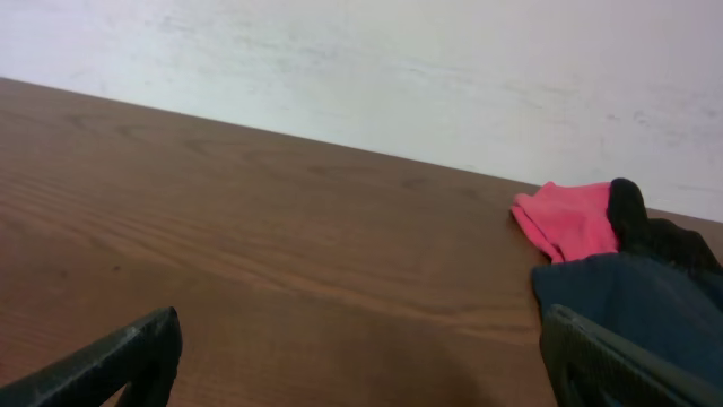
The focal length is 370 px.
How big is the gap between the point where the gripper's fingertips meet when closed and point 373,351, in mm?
211

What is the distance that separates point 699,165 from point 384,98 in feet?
1.626

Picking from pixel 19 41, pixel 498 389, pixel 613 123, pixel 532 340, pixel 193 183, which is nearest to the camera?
pixel 498 389

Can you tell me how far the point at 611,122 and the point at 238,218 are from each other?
0.550 metres

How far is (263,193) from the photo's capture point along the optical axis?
459 mm

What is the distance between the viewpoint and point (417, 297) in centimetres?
34.5

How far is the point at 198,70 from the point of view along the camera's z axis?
0.593 meters

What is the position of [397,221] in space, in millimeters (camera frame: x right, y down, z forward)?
(48, 23, 452)

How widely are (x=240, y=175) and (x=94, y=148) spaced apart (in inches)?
7.97

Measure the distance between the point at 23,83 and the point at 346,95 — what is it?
58.5 centimetres

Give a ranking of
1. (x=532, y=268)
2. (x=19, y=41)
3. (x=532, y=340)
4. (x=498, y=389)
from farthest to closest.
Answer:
(x=19, y=41) → (x=532, y=268) → (x=532, y=340) → (x=498, y=389)

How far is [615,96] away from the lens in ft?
1.735

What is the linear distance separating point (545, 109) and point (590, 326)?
0.548m

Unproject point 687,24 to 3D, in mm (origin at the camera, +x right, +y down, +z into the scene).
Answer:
(432, -233, 478)

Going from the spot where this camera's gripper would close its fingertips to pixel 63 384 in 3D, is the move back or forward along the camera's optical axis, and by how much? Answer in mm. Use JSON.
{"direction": "back", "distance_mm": 35}

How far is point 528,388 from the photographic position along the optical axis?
28.0 centimetres

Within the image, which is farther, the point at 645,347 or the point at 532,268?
the point at 532,268

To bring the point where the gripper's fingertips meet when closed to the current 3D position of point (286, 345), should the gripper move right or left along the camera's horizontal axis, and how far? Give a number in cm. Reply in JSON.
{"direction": "left", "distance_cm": 5.5}

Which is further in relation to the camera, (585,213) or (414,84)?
(414,84)

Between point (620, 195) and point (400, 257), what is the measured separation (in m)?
0.309

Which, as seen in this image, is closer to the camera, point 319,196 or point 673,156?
point 319,196

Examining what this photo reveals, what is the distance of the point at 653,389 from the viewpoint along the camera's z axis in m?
0.060

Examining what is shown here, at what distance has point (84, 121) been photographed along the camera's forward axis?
0.552 m

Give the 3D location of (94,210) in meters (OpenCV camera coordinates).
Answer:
(-0.276, 0.009, 0.380)

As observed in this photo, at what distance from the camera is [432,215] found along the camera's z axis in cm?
47.5

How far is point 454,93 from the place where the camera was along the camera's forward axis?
0.552 metres

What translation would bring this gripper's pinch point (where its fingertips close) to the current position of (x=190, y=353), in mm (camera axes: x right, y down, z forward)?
(-121, 74, 168)
